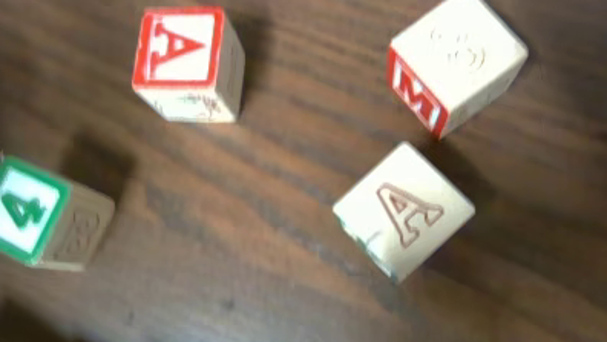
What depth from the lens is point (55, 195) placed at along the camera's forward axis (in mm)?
162

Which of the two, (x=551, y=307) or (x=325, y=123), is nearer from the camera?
(x=551, y=307)

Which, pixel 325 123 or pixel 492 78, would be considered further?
pixel 325 123

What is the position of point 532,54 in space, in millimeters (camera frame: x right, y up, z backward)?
(82, 41, -182)

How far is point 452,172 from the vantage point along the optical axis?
0.17 meters

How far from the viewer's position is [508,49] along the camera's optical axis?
6.03 inches

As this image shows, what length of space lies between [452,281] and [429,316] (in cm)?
1.4

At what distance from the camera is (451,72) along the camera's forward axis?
0.15 meters

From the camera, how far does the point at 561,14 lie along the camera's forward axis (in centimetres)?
18.4

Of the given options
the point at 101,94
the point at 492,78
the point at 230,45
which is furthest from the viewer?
the point at 101,94

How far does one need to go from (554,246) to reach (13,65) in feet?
0.74

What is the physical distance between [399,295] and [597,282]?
63mm

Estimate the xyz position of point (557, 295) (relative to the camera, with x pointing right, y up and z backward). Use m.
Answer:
(0.082, -0.040, -0.160)

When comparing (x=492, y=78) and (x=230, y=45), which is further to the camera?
(x=230, y=45)

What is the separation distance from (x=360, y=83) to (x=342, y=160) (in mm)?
30

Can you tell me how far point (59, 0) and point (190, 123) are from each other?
8.7 cm

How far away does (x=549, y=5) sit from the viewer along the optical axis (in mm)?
186

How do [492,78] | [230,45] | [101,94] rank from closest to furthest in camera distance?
[492,78] → [230,45] → [101,94]

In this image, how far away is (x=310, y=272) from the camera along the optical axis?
0.17 meters

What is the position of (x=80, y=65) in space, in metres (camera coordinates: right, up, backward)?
(-0.093, 0.044, -0.208)

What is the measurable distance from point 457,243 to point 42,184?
14.1cm

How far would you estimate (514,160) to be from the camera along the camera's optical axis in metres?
0.17

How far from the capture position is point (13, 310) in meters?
0.18
